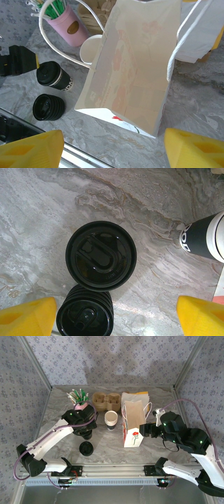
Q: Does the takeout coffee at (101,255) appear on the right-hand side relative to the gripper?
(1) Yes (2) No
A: (2)
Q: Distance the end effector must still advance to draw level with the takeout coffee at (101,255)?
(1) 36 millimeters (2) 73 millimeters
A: (2)
